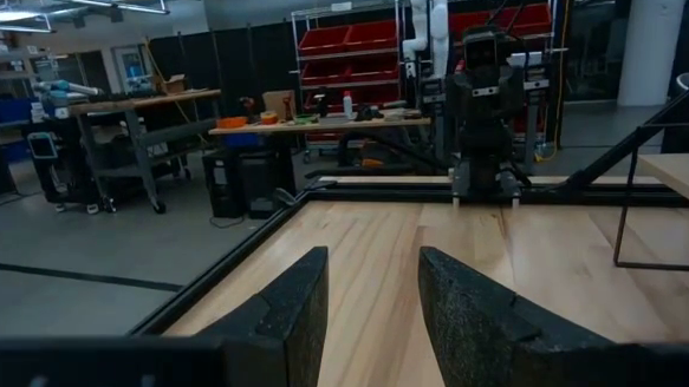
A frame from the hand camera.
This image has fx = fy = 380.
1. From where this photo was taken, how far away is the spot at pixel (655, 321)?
1.2 feet
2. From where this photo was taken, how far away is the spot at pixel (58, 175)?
12.7 feet
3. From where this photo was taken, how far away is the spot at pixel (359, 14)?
13.8 feet
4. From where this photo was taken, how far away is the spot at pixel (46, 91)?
11.6 feet
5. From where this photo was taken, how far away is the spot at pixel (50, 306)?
7.2 feet
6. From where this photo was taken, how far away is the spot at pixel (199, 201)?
12.7 feet
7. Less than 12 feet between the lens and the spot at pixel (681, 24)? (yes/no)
no
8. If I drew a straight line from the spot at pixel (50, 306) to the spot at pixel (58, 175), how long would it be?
7.3 feet
